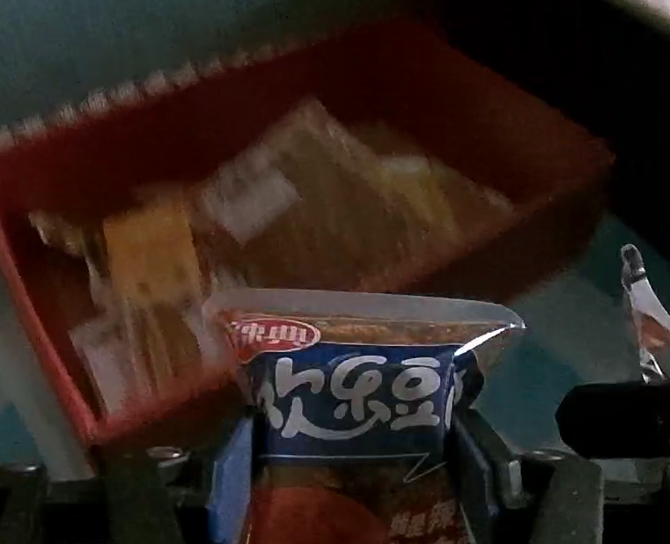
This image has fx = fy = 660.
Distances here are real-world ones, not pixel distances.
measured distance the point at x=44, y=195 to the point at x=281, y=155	13 cm
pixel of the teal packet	Teal packet not visible
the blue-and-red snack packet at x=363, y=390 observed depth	14 cm
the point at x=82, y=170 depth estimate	33 cm
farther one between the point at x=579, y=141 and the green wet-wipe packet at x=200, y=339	Not in view
